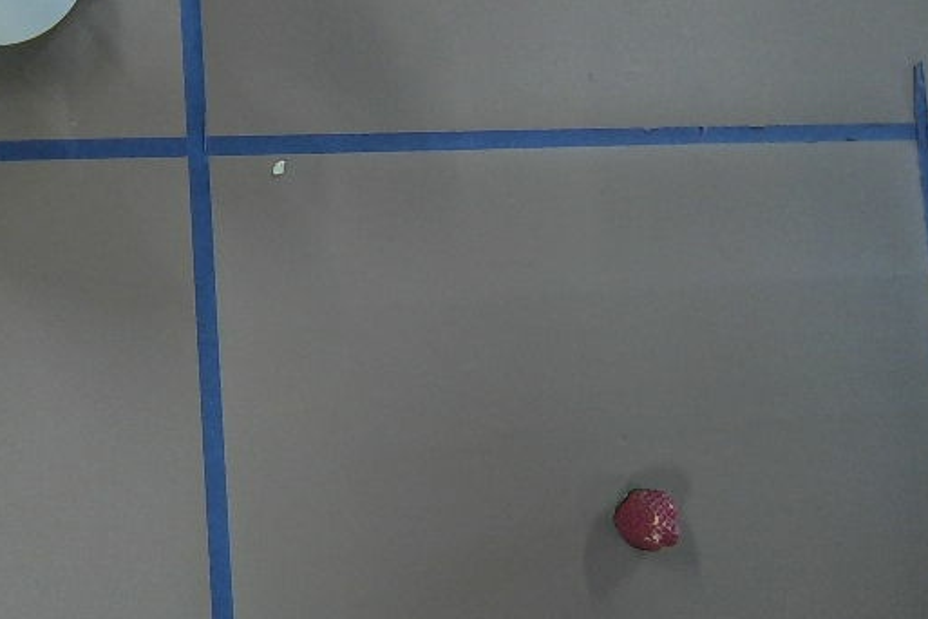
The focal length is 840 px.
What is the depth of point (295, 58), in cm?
42.4
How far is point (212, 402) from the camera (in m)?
0.405
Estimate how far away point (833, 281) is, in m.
0.459
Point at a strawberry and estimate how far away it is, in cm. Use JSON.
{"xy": [644, 514], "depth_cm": 40.5}
